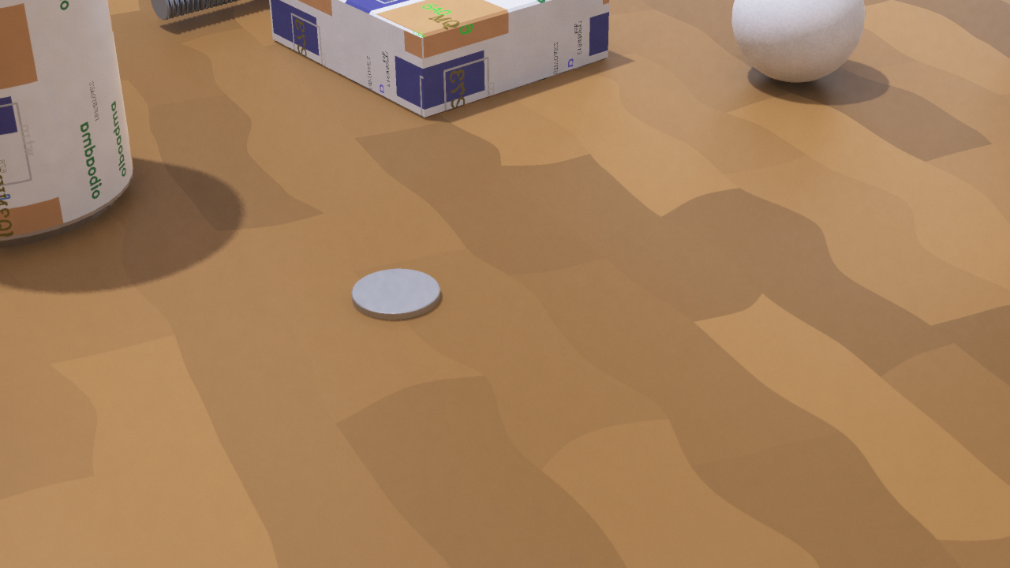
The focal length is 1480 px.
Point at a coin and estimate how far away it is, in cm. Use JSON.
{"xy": [395, 294], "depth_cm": 34.5}
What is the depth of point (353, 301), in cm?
34.4
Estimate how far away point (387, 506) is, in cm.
28.1
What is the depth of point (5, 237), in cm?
36.6
